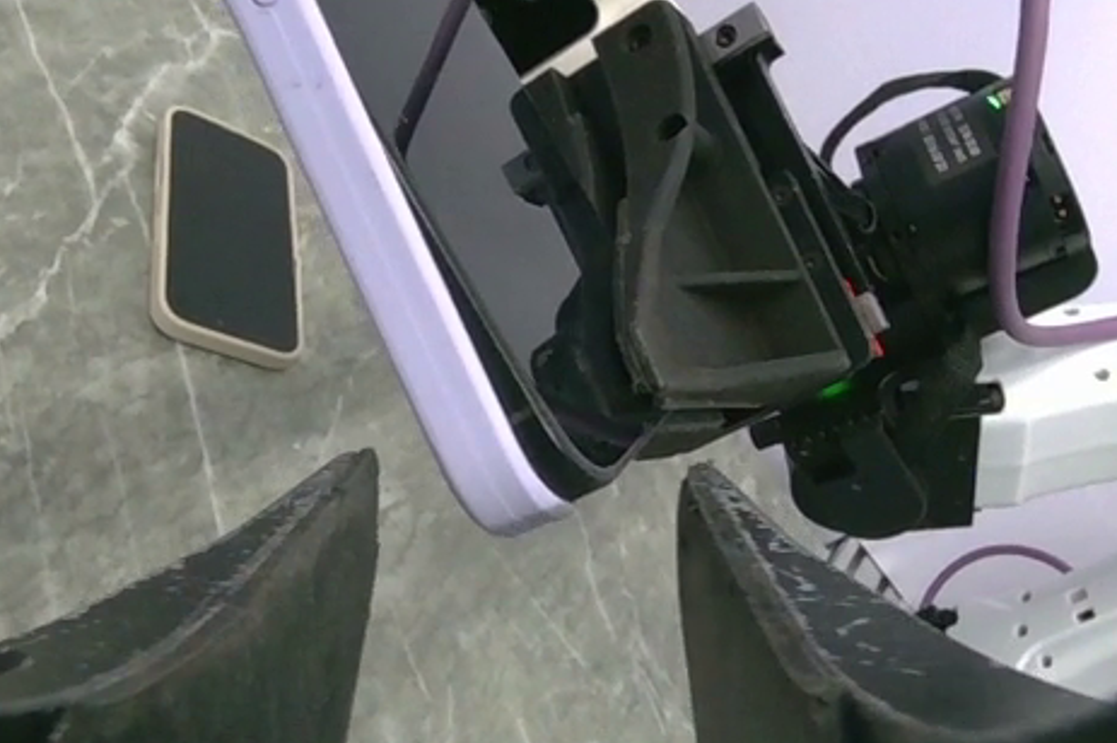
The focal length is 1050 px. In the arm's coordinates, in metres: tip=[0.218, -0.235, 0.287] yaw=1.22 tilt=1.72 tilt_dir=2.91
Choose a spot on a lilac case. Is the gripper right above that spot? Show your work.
Lilac case: at (317, 83)
Where the gripper would land: (526, 478)
Error right in the image ≈ -0.052 m
Error up in the image ≈ 0.028 m
Image right, in the arm's axes = (cos(yaw), sin(yaw)) = (cos(1.22), sin(1.22)) = (0.344, 0.939)
Image up, in the arm's axes = (-sin(yaw), cos(yaw)) = (-0.939, 0.344)
Move = error right · image right + error up · image up = -0.052 · (0.344, 0.939) + 0.028 · (-0.939, 0.344) = (-0.044, -0.039) m
Goal = tip + move = (0.218, -0.235) + (-0.044, -0.039) = (0.174, -0.274) m
Distance to move = √((-0.044)² + (-0.039)²) = 0.059 m
Lined up (within 0.02 m)? 0.059 ≥ 0.02, so no
